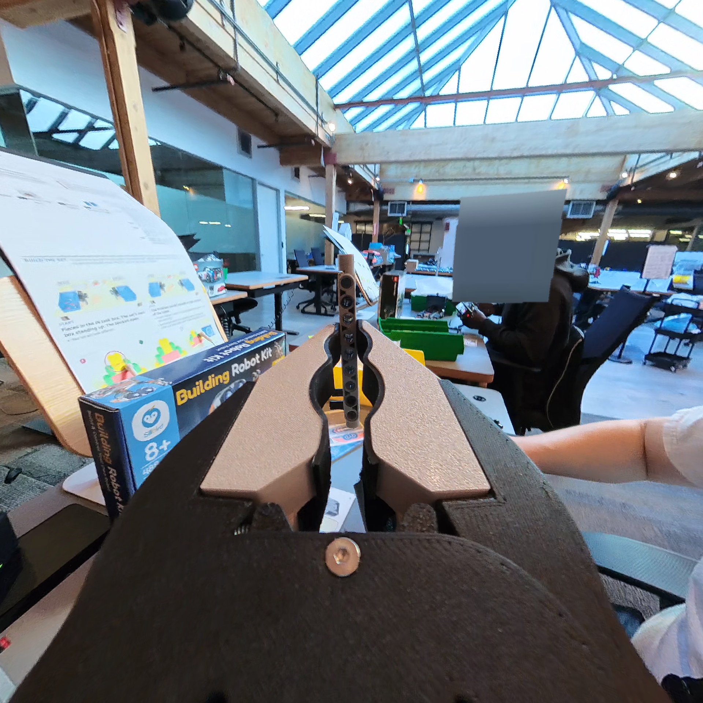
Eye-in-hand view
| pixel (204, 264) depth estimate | 7.0 ft |
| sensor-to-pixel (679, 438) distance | 1.2 ft |
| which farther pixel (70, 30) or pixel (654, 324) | pixel (654, 324) |
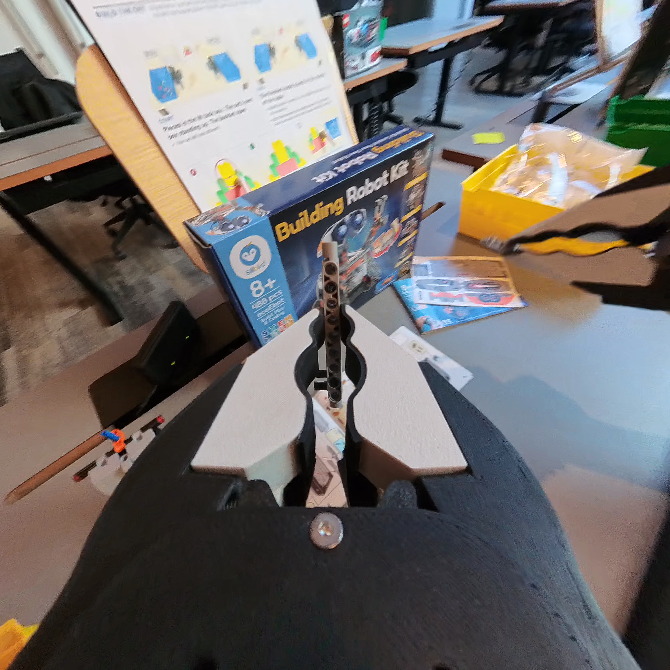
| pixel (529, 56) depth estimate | 11.8 ft |
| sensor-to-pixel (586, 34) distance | 10.4 ft |
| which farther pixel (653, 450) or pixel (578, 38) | pixel (578, 38) |
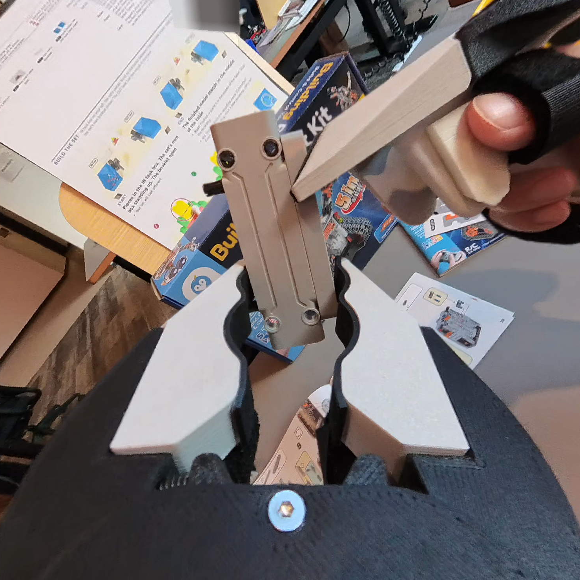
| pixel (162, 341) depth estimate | 0.3 ft |
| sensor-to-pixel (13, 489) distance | 7.2 ft |
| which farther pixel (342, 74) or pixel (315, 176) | pixel (342, 74) |
